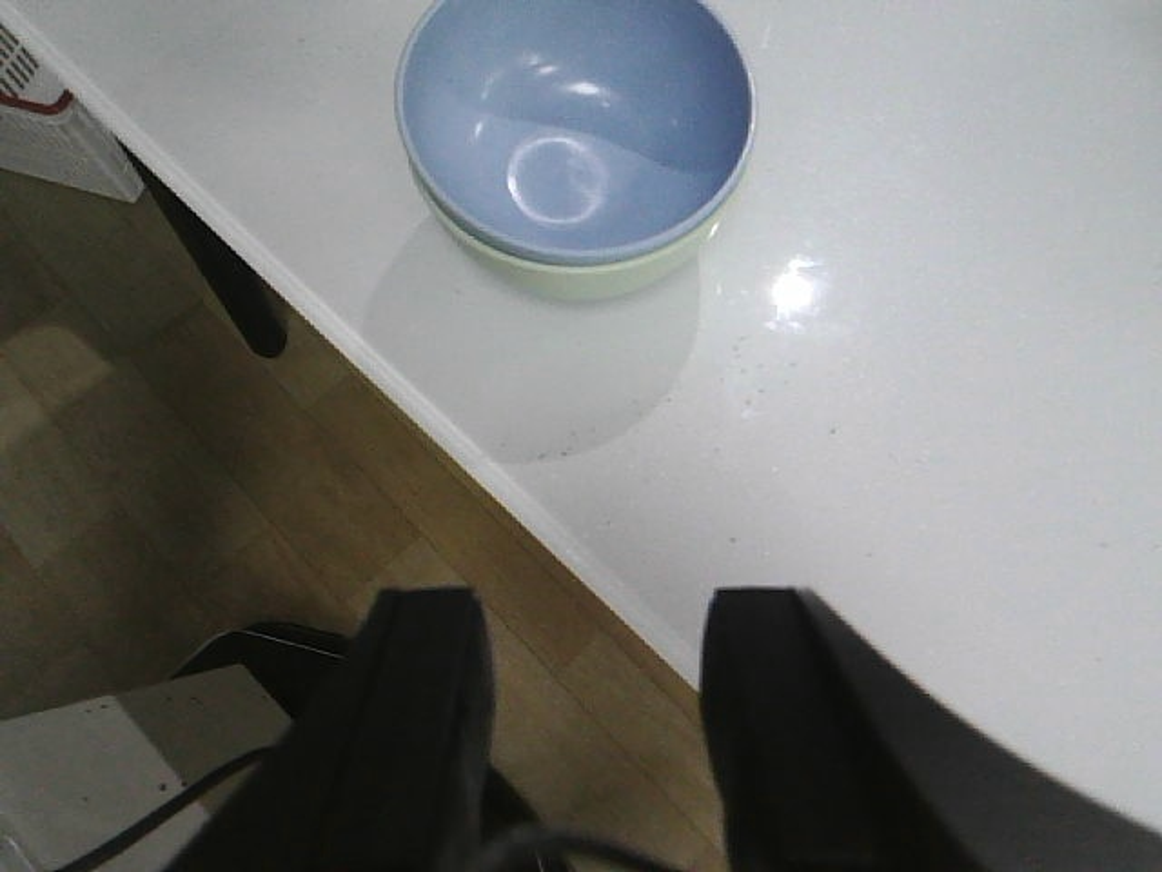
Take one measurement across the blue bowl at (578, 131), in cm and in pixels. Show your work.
True size ≈ 13.0 cm
Opposite edges: (402, 132), (752, 132)
Size in pixels = 752 − 402 = 350 px
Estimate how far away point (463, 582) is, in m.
1.12
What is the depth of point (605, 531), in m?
0.34
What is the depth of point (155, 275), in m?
1.32
